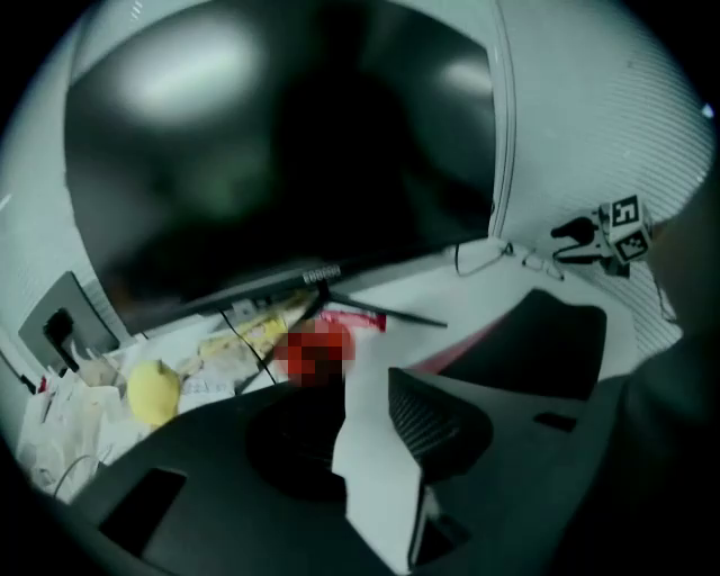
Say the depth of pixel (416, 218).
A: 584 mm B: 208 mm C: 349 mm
B
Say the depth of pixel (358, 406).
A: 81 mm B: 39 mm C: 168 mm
C
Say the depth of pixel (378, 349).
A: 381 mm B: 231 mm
B
